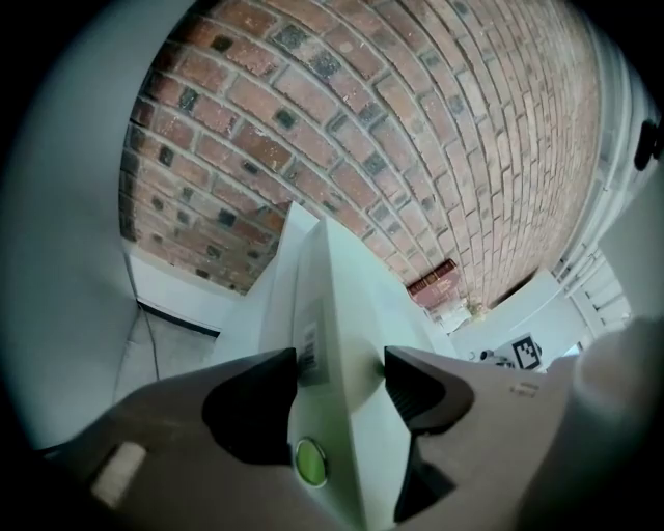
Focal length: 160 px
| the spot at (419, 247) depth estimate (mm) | 459 |
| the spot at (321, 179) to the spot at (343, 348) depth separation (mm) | 203 |
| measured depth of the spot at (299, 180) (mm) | 280 |
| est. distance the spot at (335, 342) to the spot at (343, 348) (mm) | 6 |
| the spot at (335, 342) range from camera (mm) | 83 |
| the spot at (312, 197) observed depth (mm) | 308 |
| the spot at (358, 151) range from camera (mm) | 253 |
